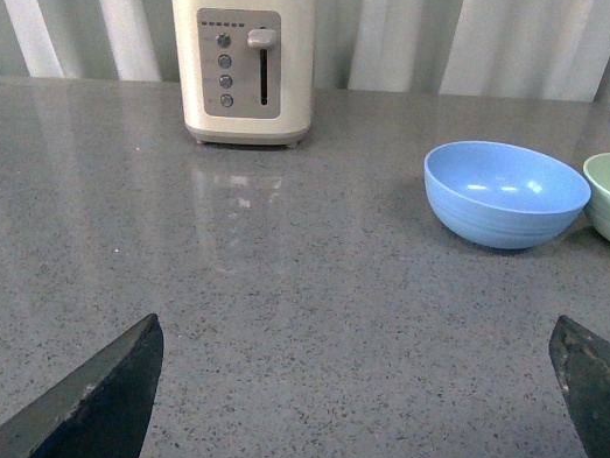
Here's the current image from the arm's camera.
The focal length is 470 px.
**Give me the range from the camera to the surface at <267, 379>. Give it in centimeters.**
~27.1 cm.

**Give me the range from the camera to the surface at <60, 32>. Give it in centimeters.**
~75.3 cm.

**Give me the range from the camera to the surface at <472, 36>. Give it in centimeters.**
~73.3 cm.

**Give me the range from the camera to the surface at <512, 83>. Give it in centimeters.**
~77.4 cm.

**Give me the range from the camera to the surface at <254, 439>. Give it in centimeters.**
~23.9 cm.

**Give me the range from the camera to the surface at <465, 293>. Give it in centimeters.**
~34.4 cm.

